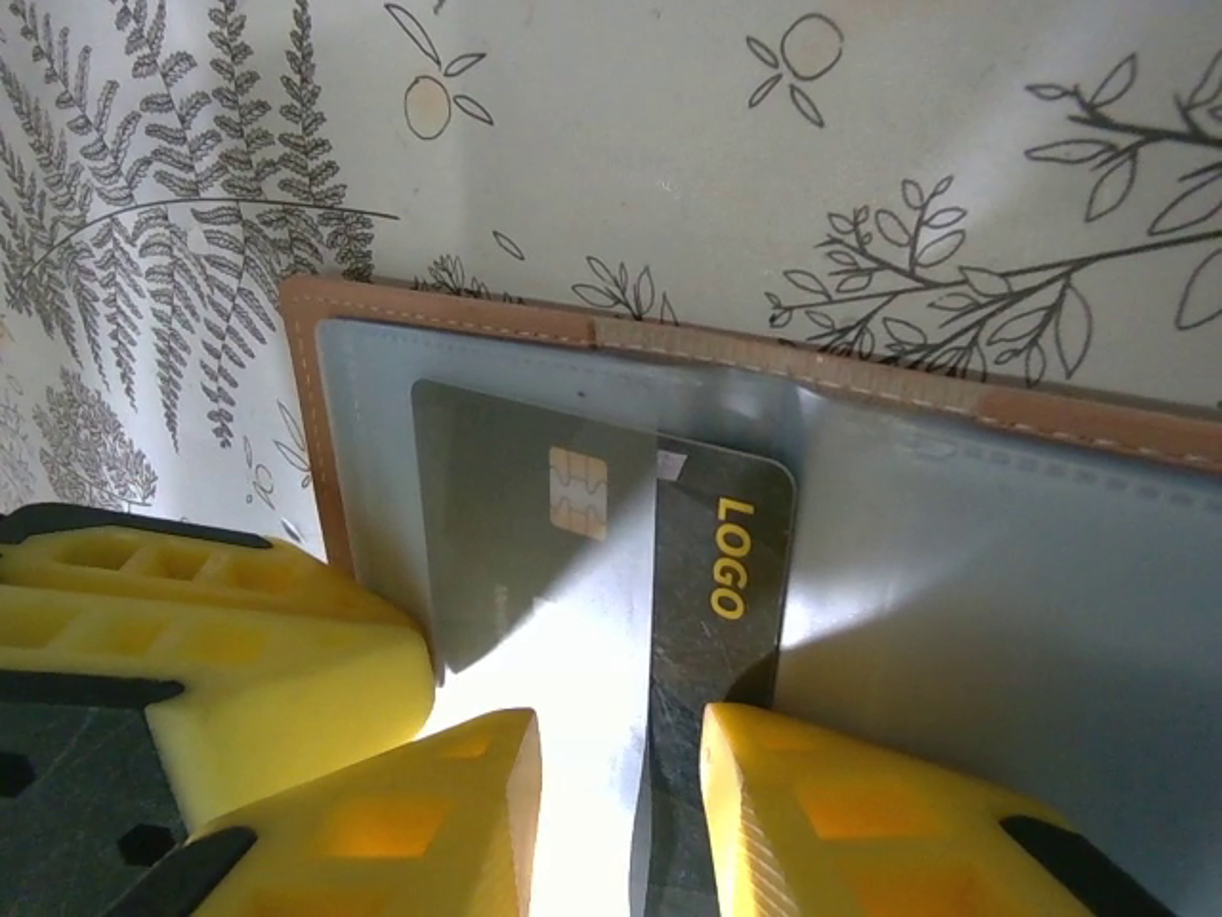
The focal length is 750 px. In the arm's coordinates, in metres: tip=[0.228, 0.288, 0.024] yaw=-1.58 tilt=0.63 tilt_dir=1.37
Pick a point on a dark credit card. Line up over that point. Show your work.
Dark credit card: at (716, 574)
Spot straight below the gripper: (661, 708)
Gap right in the image ≈ 0.008 m
Gap up in the image ≈ 0.022 m
Image right, in the arm's axes = (cos(yaw), sin(yaw)) = (cos(-1.58), sin(-1.58)) = (-0.009, -1.000)
Image up, in the arm's axes = (-sin(yaw), cos(yaw)) = (1.000, -0.009)
Move = gap right × image right + gap up × image up = 0.008 × (-0.009, -1.000) + 0.022 × (1.000, -0.009) = (0.022, -0.008) m
Goal = tip + move = (0.228, 0.288) + (0.022, -0.008) = (0.250, 0.280) m
Distance to move = √(0.022² + (-0.008)²) = 0.023 m
Lined up before the move (within 0.02 m)? 0.023 ≥ 0.02, so no
